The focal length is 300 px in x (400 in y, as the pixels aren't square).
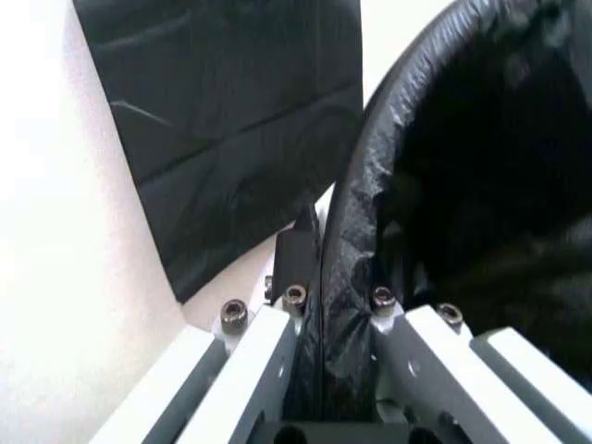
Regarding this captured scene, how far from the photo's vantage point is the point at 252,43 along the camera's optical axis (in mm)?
310

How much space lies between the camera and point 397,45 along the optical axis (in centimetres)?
47.1

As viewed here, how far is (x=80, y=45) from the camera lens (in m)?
0.246

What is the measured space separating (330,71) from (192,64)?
176 mm

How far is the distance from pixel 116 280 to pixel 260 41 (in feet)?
0.811

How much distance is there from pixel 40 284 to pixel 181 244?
129 mm

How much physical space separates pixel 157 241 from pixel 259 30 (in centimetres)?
19.7

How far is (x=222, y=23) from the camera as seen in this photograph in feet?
0.944

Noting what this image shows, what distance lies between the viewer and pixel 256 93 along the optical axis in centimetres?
33.0

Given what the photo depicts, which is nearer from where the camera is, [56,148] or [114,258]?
[56,148]

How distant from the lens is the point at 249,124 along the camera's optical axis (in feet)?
1.102

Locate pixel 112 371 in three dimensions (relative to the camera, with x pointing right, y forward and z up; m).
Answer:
(-0.215, 0.353, -0.130)

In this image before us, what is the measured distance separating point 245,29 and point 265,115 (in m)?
0.071

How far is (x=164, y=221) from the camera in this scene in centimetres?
30.8

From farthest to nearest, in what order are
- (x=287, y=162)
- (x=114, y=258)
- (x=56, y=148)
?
1. (x=287, y=162)
2. (x=114, y=258)
3. (x=56, y=148)

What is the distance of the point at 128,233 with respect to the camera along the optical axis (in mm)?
314

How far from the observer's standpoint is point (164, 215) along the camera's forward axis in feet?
1.003

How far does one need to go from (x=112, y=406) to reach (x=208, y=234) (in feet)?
0.679

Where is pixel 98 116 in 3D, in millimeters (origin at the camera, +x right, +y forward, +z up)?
(-176, 268, 74)

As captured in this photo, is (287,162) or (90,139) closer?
(90,139)

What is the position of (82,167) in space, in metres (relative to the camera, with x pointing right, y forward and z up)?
(-0.194, 0.273, 0.040)

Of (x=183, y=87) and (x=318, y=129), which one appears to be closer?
(x=183, y=87)

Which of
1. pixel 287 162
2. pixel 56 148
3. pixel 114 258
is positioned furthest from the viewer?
pixel 287 162
